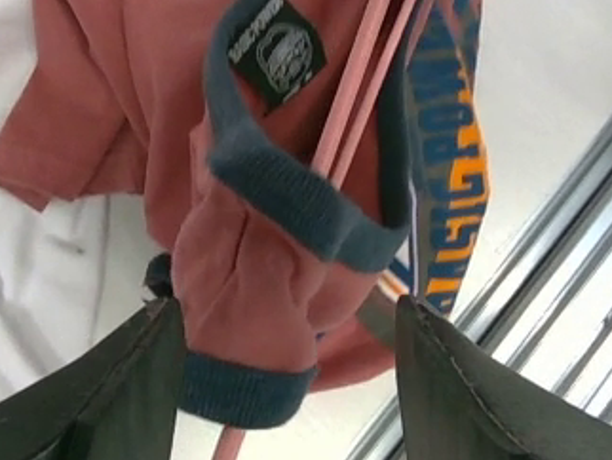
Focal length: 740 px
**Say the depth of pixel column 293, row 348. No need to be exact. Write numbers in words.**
Twenty centimetres.

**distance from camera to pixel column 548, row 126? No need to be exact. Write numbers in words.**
Forty-four centimetres.

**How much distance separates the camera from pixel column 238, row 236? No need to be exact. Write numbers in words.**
Nineteen centimetres.

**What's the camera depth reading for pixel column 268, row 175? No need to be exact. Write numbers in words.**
Nineteen centimetres.

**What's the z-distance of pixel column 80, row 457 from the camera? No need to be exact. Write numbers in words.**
Eight centimetres.

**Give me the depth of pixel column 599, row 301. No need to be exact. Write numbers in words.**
Forty-three centimetres.

